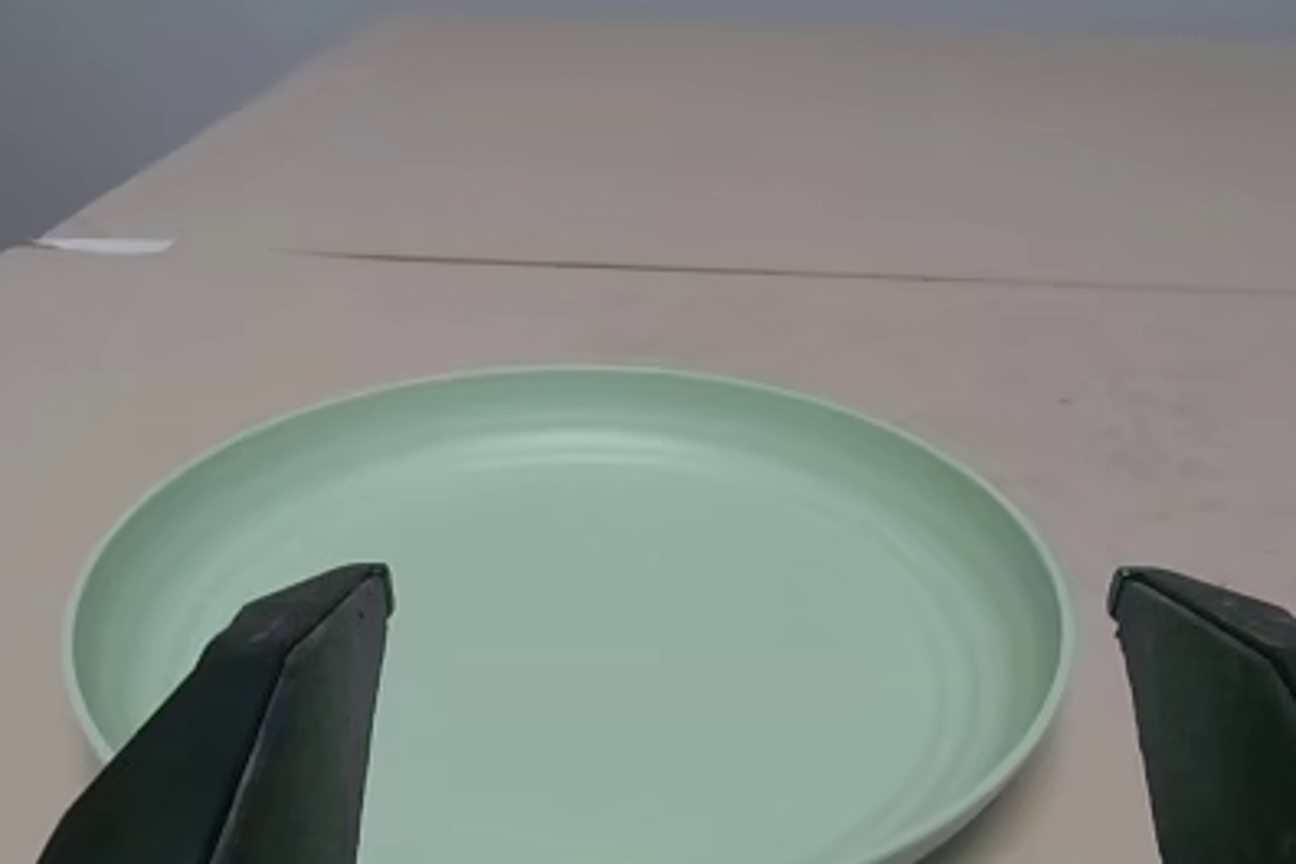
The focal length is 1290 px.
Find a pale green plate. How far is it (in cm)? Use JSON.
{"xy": [731, 646], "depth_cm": 26.6}
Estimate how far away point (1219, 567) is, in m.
0.31
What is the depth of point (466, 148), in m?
0.65
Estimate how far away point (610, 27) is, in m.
0.99
